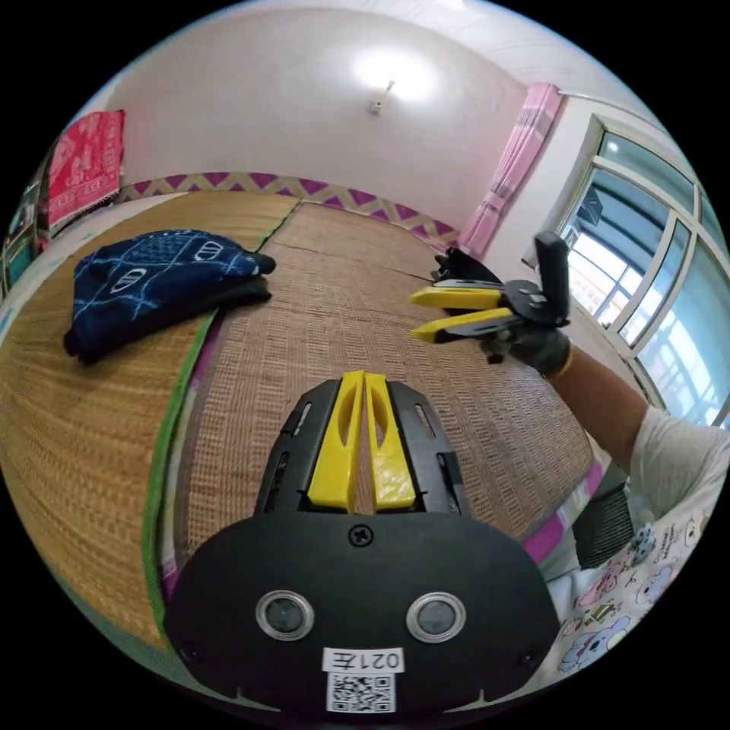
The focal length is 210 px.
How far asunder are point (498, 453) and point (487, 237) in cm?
231.8

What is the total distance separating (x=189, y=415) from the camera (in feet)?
0.758

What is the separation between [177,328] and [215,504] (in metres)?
0.307

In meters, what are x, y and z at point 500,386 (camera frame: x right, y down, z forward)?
(0.378, 0.039, 0.537)

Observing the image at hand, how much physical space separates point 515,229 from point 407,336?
209.6 centimetres

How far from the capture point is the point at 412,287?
766 millimetres

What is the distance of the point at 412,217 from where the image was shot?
1.892m

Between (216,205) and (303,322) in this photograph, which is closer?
(303,322)

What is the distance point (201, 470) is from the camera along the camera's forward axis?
7.77 inches

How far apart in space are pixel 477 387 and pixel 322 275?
540 mm

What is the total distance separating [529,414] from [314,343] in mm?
605

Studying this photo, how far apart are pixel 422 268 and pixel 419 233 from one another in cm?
144.3

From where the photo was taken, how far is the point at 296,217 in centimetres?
102.4

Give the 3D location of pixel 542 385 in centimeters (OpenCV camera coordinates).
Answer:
(67.0, 5.0, 65.5)

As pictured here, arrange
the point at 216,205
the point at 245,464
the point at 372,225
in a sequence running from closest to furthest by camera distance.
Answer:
the point at 245,464
the point at 216,205
the point at 372,225

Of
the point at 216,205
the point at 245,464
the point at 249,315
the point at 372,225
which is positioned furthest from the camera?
the point at 372,225

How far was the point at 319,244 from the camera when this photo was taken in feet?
2.576

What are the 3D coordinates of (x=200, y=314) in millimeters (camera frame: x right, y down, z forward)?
(-321, -112, 327)

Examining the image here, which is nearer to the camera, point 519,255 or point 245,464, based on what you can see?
point 245,464

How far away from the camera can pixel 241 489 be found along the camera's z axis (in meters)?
0.206

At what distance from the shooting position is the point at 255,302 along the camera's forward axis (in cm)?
41.9

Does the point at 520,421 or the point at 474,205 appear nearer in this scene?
the point at 520,421

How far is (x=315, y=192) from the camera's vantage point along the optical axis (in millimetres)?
1568
